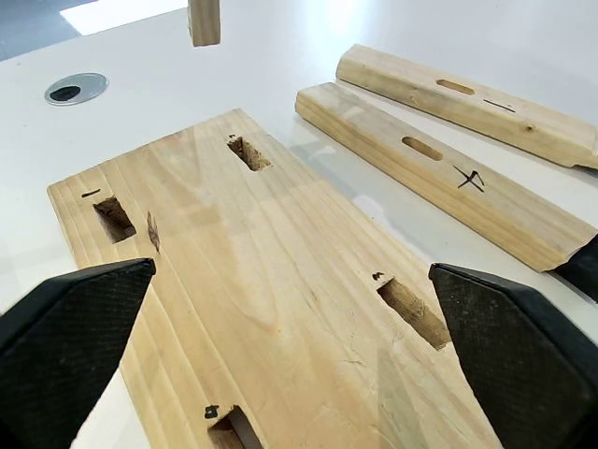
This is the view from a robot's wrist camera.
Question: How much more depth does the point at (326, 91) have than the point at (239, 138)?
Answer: The point at (326, 91) is farther by 4.5 cm.

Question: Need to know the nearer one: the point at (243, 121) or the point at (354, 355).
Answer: Looks like the point at (354, 355).

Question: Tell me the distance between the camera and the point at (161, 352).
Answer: 12.1 cm, roughly.

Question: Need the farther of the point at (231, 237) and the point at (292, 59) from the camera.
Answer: Probably the point at (292, 59).

